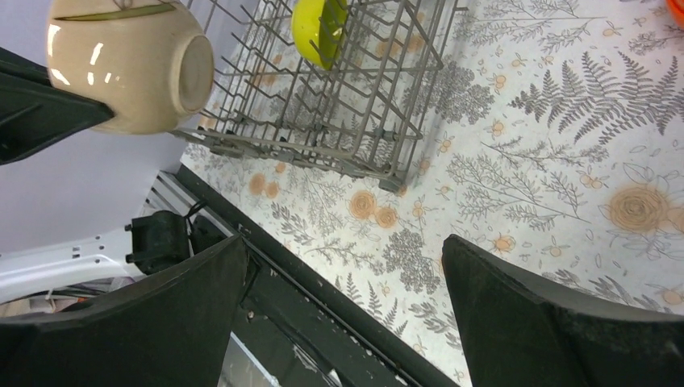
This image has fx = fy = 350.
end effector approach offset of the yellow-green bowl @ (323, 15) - 380 mm
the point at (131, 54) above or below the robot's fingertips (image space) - above
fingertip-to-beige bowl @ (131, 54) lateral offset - left by 130 mm
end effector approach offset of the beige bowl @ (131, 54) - 121 mm
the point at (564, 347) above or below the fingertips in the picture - below
